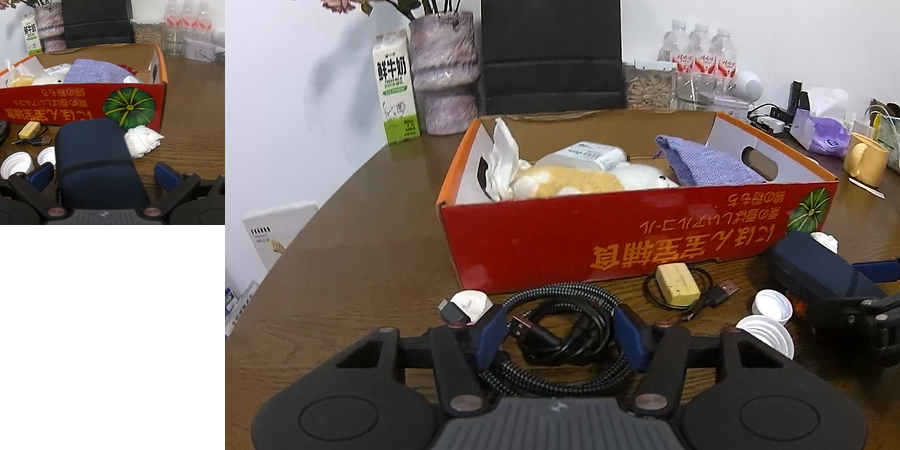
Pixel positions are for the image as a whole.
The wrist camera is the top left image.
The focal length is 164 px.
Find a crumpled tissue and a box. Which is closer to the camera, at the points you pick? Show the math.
Crumpled tissue: pixel (142, 140), depth ≈ 16.7 cm
Box: pixel (72, 107), depth ≈ 19.8 cm
Depths: 16.7 < 19.8
Closer: crumpled tissue
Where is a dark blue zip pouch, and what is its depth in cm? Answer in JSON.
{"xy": [96, 160], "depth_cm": 12.3}
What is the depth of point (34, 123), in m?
0.228
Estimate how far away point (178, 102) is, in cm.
25.7
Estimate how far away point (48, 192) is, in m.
0.140
